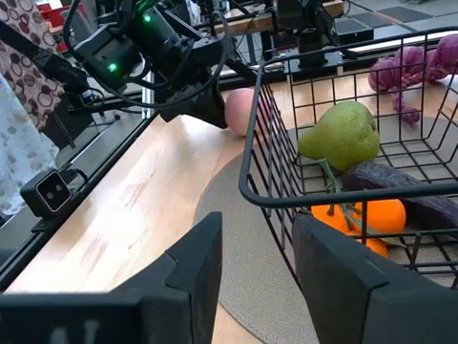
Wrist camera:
**Question:** What's the depth to the eggplant? A rough figure will do.
**Answer:** Roughly 24 cm from the viewpoint.

**Question:** If the jaws kept going straight ahead, would they pass within 5 cm of the pear? (yes/no)
**Answer:** no

**Question:** Would a move to the left bring the gripper in line with the eggplant? (yes/no)
**Answer:** no

